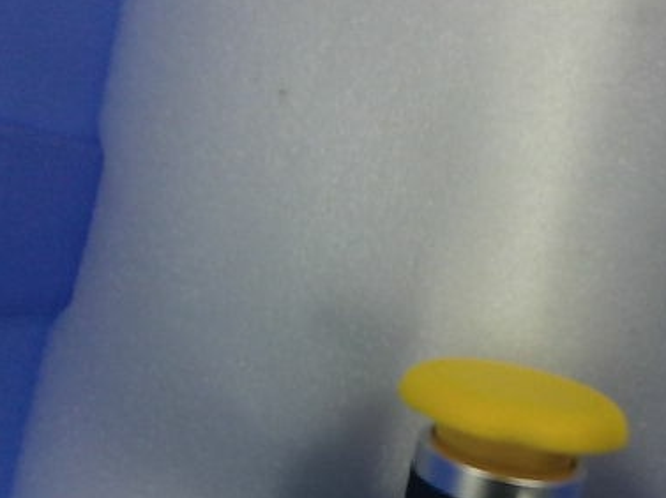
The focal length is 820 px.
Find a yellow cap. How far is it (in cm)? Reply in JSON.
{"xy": [511, 421], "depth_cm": 13.9}
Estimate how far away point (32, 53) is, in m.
0.134
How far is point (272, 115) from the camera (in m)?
0.162
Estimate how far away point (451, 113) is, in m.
0.160
